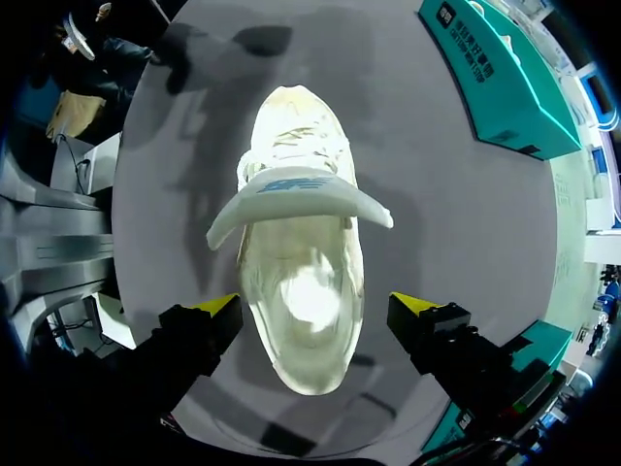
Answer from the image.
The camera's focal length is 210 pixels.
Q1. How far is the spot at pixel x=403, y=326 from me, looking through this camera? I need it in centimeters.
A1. 8.7

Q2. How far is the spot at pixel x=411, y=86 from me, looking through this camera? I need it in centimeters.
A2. 23.4

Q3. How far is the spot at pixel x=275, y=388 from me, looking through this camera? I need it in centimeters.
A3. 22.4

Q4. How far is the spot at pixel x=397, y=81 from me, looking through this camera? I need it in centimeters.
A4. 23.4

